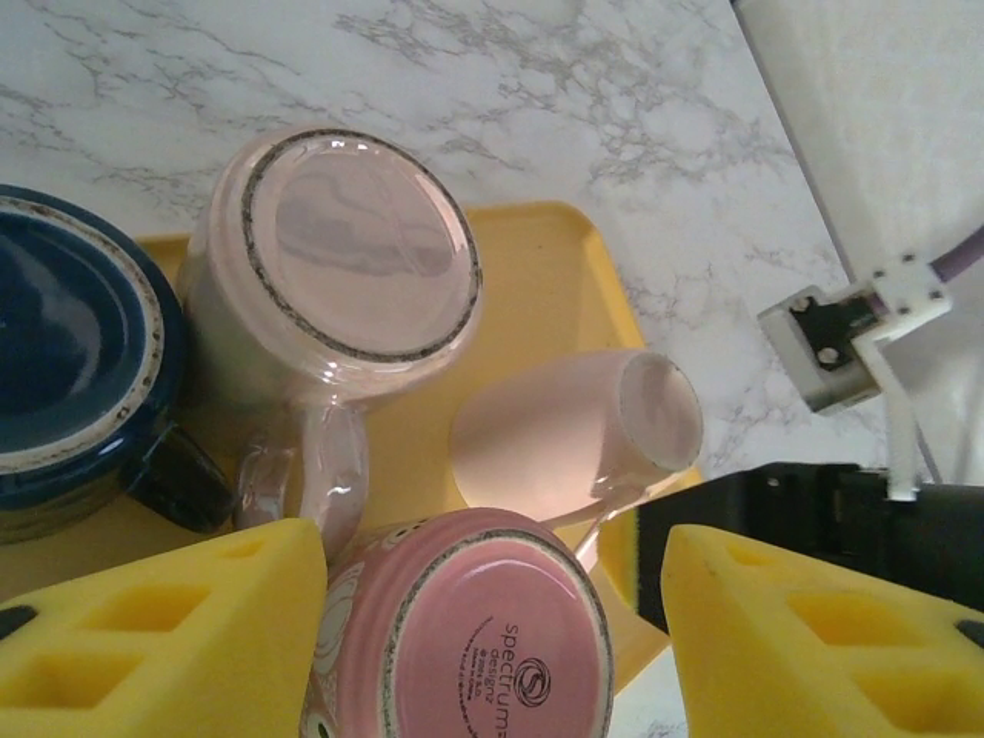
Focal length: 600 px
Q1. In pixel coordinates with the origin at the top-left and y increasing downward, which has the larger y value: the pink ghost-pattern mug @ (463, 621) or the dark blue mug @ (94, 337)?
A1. The pink ghost-pattern mug.

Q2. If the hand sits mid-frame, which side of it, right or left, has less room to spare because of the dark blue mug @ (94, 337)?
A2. Left.

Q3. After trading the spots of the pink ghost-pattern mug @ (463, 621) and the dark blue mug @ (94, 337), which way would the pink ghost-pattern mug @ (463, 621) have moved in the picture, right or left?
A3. Left.

